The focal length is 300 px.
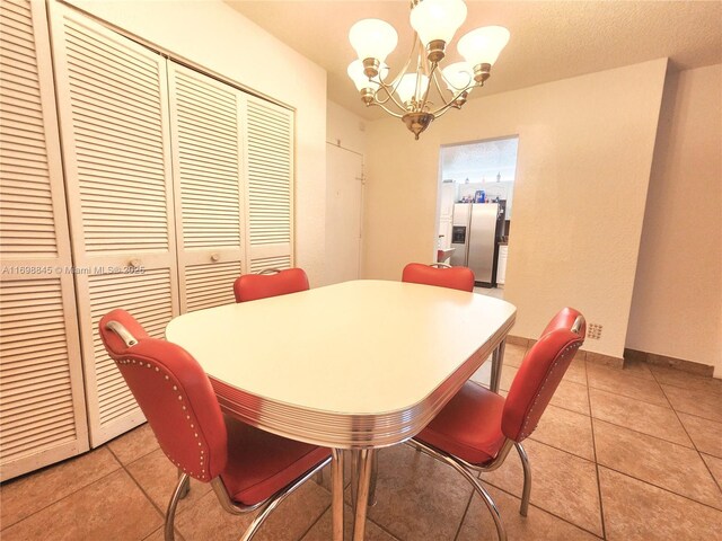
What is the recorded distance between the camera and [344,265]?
3615mm

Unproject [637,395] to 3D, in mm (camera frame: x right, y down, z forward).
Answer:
(1961, 883, 2100)

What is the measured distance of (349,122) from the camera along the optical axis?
339 cm

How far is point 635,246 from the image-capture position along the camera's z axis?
7.79 ft

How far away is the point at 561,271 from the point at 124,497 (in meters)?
3.28

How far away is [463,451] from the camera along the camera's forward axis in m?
0.93

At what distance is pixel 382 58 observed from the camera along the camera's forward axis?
131 centimetres

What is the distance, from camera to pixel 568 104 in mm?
2537

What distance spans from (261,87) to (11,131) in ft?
4.40

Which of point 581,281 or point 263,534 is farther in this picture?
point 581,281

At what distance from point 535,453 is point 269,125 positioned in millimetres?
2619

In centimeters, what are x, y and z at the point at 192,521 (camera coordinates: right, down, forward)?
(-65, 97, 114)

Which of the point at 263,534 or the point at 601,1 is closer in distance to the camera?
the point at 263,534

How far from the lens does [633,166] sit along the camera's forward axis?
7.66 feet

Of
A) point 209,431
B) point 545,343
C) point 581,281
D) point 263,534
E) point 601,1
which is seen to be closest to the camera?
point 209,431

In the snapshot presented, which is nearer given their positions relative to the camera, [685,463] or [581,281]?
[685,463]

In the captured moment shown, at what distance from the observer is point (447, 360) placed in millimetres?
830

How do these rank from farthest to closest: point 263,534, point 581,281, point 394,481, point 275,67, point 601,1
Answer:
point 581,281 → point 275,67 → point 601,1 → point 394,481 → point 263,534

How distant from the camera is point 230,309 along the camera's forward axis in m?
1.27

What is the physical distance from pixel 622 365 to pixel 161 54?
3916 mm

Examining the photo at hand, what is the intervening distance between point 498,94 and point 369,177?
5.23 feet

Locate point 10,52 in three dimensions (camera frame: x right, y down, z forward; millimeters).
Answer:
(-1360, -848, 1151)

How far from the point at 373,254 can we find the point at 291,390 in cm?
322
